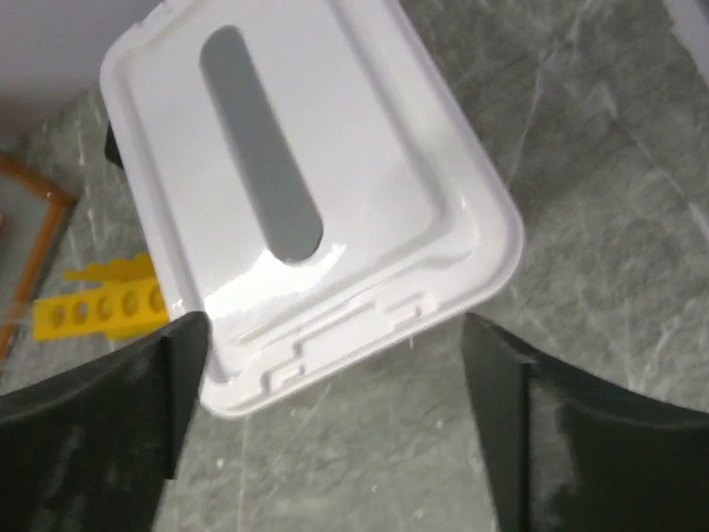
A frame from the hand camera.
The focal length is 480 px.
Tell me the distance from the camera to the surface at (510, 172). Give it in cm. A rough figure will do. Number only.
38

Is the surface at (650, 319) further back in the scene than the surface at (356, 400)?
no

How far is the surface at (356, 400) away from the surface at (587, 136) in cm? A rough figure will do. Number only.
28

camera to the surface at (351, 505) distance pls
Give it in cm. A rough figure will do. Number only.
40

What's the distance between the surface at (351, 505) and the surface at (530, 61) in cm? A rough figure will do. Number only.
39

Depth reading at the surface at (587, 136) in cm? A rough figure will do. Number only.
36

Tell me if the surface at (530, 61) is nearer to the camera than 80cm.
yes

Estimate, in the real 3D scene, the distance from the surface at (510, 172) to the surface at (486, 45). Give it in cm. A rough figure will do. Number only.
11

